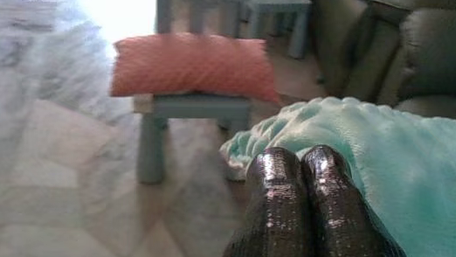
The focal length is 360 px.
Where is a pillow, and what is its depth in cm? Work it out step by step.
Pixel: (157, 64)
Edges: (115, 63), (271, 69)
Span in pixels = sqrt((271 - 115)^2 + (69 - 63)^2) = 156 px
True span ≈ 42.8 cm
Distance = focal length * true span / span in pixels = 360 * 42.8 / 156 = 98.8 cm
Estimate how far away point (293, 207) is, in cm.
6.9
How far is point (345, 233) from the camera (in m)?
0.063
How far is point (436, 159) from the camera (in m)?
0.132
